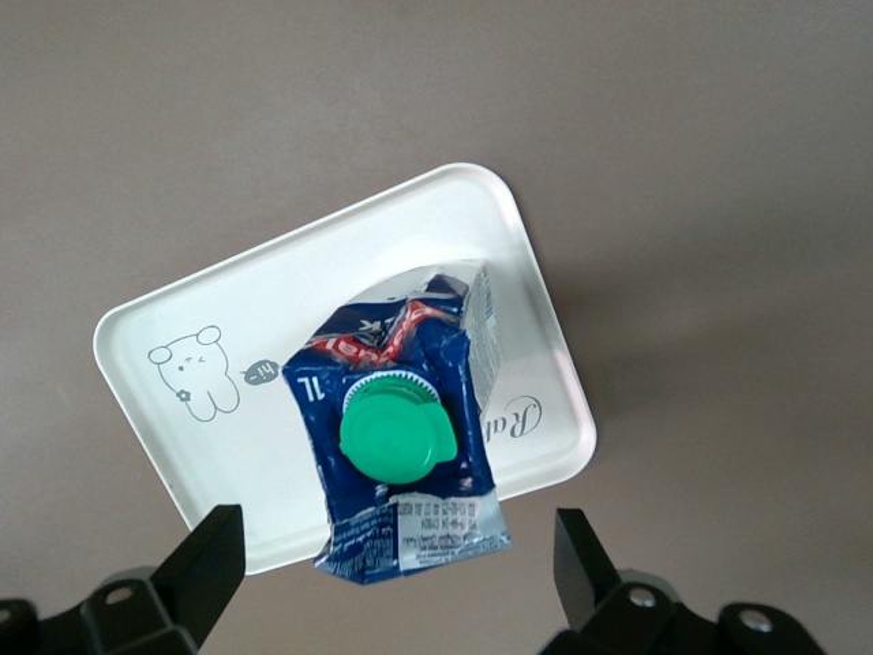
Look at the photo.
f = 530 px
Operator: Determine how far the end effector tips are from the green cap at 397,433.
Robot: It measures 1.2 in.
